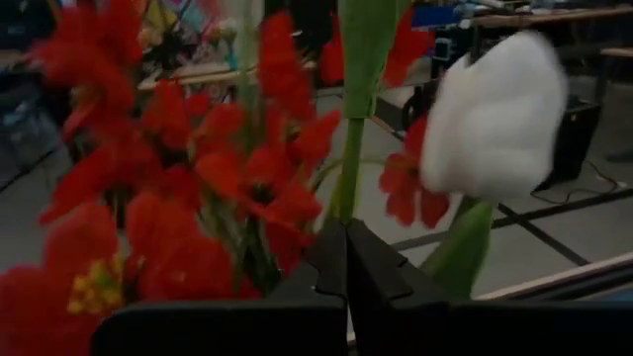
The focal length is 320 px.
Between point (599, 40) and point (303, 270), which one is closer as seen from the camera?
point (303, 270)

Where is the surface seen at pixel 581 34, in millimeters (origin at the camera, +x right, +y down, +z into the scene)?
(2581, -1443, 3115)

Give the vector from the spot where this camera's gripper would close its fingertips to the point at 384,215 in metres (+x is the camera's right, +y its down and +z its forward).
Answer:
(0.415, 0.202, 1.965)

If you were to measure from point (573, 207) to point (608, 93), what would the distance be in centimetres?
296.8

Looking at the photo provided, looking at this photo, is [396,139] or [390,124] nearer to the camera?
[396,139]

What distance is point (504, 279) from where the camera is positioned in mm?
1526

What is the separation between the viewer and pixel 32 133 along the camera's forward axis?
310.7cm

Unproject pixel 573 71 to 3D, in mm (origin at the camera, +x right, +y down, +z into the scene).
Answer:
(2749, -1179, 3418)

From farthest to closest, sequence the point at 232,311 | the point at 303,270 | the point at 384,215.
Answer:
the point at 384,215, the point at 303,270, the point at 232,311

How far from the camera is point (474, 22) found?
3341 mm

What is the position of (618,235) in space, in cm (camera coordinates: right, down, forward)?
(165.3, 30.3, 174.6)

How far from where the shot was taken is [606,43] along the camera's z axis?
3.122 m

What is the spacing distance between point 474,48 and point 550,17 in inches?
27.63

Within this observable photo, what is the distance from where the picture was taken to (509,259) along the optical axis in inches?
64.54

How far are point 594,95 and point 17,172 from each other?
6.075m

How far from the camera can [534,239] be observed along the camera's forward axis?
176.6 centimetres

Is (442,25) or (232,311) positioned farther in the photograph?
(442,25)

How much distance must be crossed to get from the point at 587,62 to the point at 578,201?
2083mm

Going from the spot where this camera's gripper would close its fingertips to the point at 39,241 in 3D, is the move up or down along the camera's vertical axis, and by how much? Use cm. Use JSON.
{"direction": "down", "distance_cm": 37.7}

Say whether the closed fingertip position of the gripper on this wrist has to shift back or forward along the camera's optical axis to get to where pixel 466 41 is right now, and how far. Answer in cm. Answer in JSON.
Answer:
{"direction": "forward", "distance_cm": 340.7}

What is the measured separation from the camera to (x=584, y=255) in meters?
1.634

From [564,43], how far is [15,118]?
212.77 inches

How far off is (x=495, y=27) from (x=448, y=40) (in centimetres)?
53.6

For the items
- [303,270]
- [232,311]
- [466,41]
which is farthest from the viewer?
[466,41]

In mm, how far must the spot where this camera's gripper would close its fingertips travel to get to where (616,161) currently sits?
3312

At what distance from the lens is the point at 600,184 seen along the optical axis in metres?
2.211

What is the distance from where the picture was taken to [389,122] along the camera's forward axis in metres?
3.554
